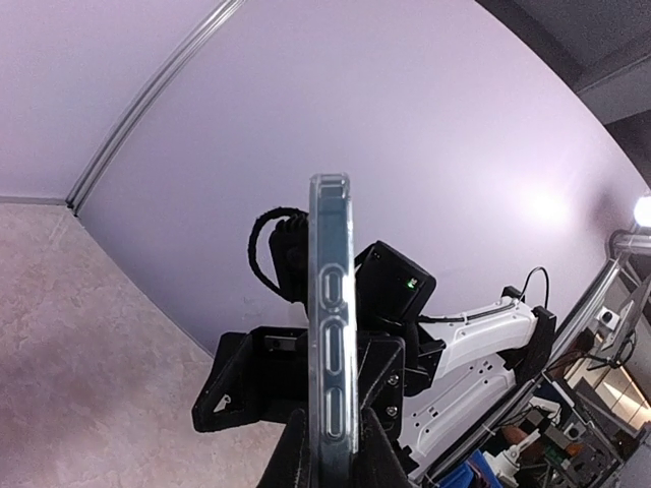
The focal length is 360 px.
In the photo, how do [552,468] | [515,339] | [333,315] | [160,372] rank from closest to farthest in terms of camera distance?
[333,315] < [515,339] < [160,372] < [552,468]

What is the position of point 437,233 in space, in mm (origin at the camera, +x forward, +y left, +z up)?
(666, -212, 21)

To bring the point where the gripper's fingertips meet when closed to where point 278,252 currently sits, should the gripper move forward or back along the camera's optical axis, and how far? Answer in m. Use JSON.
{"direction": "forward", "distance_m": 0.123}

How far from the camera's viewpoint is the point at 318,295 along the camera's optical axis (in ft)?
0.266

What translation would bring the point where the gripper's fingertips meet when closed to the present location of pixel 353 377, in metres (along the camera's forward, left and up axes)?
(-0.019, -0.005, 0.021)

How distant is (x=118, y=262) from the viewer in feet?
2.256

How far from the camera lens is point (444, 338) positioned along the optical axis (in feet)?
1.175

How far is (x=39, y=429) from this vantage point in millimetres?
233

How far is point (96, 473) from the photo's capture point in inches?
9.74

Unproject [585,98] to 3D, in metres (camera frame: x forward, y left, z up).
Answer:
(2.132, -2.015, 1.140)

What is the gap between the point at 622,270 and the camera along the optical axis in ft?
2.062

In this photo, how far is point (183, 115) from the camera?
670mm

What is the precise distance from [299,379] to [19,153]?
0.601m

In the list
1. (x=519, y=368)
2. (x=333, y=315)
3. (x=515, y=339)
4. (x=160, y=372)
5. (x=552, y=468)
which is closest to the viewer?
(x=333, y=315)

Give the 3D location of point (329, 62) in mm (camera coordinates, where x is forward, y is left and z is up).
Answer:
(656, -5, 363)

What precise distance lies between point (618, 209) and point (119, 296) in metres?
1.057

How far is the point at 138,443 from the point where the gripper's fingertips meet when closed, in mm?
358

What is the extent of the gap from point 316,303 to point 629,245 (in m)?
0.823

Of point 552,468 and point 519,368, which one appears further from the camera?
point 552,468

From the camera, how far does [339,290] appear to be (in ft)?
0.265

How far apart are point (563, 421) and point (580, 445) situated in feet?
10.370

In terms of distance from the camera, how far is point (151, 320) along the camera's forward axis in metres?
0.556

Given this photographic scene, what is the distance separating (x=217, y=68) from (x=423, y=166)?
0.465m

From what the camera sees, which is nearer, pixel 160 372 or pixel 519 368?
pixel 519 368

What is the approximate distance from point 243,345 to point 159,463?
24.1 centimetres

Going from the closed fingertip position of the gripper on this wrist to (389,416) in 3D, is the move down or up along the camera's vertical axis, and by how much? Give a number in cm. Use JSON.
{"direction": "down", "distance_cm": 5.8}
